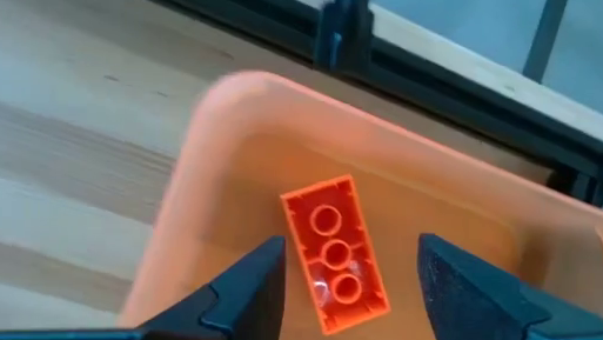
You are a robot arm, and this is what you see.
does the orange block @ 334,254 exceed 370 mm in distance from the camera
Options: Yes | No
No
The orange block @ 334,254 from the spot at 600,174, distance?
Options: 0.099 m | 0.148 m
0.148 m
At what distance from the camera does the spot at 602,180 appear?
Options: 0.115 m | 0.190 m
0.190 m
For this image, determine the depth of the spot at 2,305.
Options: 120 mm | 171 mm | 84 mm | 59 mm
171 mm
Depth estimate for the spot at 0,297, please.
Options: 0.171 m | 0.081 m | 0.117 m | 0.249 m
0.171 m
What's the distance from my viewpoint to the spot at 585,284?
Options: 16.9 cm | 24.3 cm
16.9 cm
